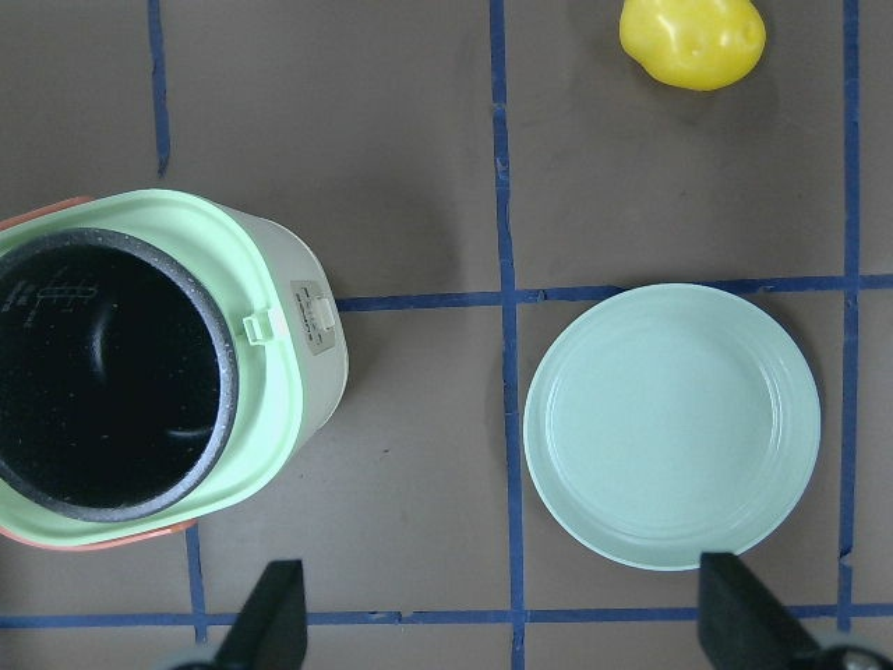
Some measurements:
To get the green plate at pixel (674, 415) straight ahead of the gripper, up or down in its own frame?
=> Down.
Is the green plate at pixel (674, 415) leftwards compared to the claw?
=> no
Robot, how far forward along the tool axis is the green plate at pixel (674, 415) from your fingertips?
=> Roughly 30.3 cm.
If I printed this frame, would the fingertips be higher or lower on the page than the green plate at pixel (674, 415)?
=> Lower.
